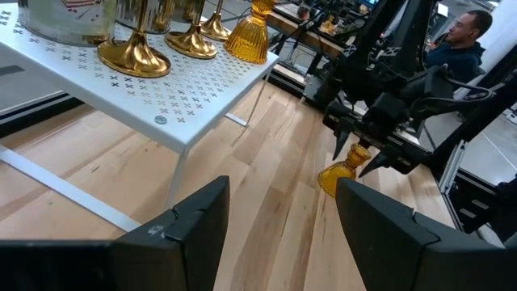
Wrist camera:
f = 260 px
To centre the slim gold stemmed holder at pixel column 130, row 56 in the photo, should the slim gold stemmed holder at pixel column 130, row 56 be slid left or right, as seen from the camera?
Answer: right
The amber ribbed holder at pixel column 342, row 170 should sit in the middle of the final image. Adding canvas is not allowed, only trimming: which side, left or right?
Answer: left
